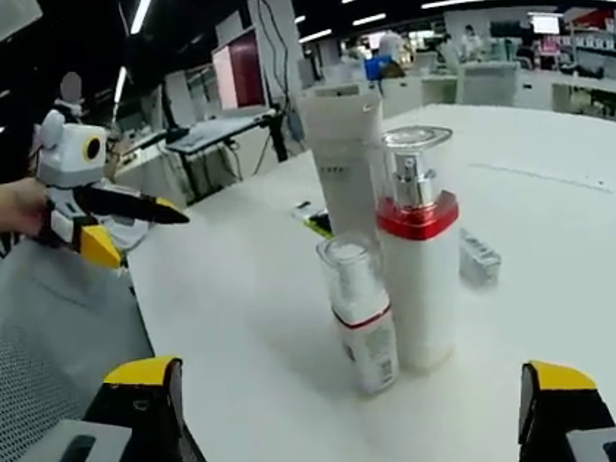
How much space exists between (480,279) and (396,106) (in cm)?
285.4

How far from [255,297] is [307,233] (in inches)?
5.18

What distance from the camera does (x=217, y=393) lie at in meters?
0.230

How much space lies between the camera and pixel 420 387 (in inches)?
7.56

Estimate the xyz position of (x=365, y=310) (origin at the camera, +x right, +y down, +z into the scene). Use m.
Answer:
(0.030, 0.042, 0.156)

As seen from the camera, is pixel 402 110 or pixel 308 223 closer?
pixel 308 223

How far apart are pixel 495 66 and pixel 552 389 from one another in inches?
79.63

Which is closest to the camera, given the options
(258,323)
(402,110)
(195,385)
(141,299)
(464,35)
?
(195,385)

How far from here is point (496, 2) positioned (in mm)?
3816

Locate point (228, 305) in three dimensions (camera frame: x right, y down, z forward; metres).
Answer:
(-0.091, 0.084, 0.334)

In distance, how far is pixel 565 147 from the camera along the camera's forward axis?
1.560ft

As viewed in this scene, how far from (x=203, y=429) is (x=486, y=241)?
34.2 cm

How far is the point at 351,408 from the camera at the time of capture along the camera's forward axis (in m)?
0.194

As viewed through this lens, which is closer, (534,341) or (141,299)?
(534,341)

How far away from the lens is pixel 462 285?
26.6cm

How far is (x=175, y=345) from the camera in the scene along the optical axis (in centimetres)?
29.4

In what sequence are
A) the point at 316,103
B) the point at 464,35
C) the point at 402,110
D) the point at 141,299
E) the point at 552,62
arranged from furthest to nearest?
the point at 464,35 → the point at 552,62 → the point at 402,110 → the point at 141,299 → the point at 316,103

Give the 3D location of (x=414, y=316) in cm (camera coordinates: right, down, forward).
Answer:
(6.3, 5.2, 17.2)

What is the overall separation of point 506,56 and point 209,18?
5674 mm

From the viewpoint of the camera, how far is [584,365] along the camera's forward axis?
0.144 metres

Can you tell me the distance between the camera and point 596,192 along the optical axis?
312mm

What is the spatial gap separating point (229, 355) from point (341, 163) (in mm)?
202

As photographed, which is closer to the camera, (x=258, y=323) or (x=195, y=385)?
(x=195, y=385)
